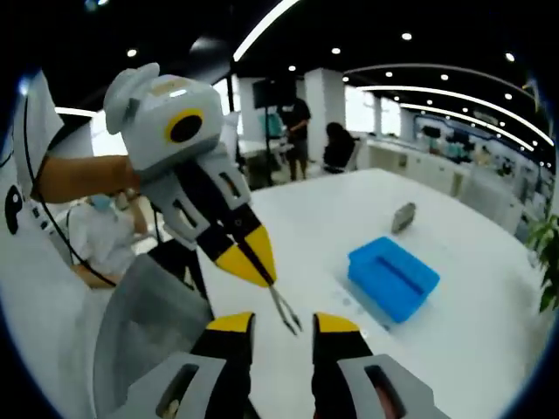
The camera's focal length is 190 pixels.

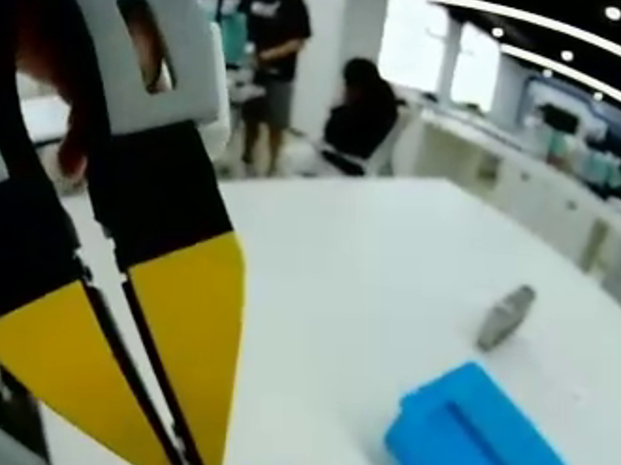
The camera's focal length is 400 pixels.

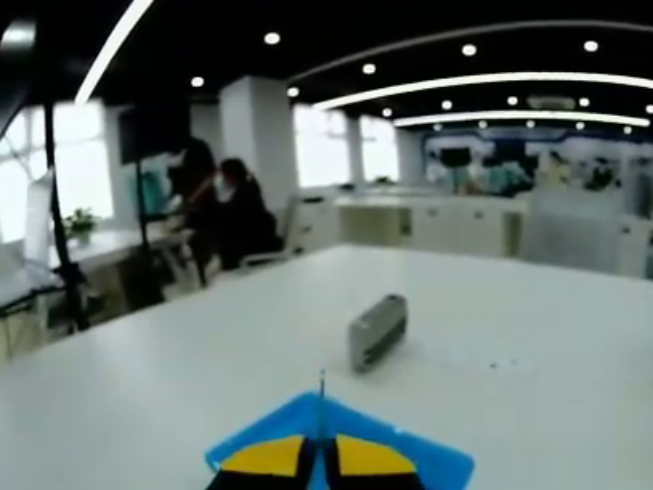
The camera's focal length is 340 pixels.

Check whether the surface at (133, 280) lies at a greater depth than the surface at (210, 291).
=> Yes
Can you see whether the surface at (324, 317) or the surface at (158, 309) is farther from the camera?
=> The surface at (158, 309)
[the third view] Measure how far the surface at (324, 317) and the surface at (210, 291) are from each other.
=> Roughly 0.348m
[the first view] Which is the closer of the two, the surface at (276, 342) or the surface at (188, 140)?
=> The surface at (188, 140)
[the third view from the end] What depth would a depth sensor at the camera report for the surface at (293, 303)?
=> Roughly 0.309m
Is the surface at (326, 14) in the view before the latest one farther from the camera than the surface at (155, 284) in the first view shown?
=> Yes
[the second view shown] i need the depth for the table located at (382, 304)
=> Roughly 0.524m
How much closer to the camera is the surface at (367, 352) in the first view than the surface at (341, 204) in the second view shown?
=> 0.745m
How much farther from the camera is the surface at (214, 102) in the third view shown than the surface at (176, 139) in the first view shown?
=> 4.370m
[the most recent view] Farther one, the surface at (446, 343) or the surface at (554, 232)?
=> The surface at (554, 232)
